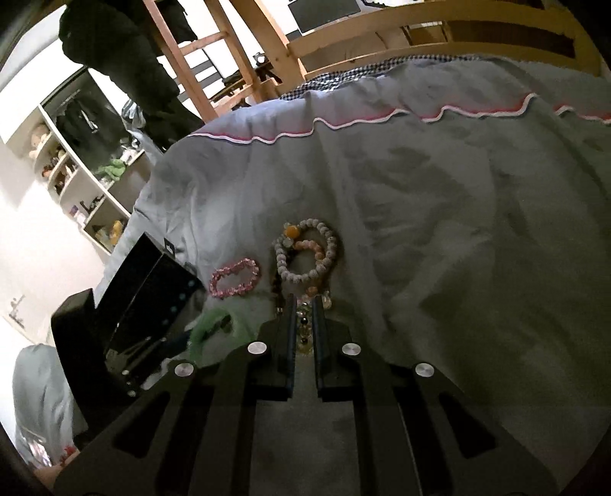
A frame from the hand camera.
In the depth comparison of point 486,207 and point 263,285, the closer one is point 486,207.
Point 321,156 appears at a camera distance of 256 mm.
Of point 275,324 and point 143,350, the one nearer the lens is point 275,324.
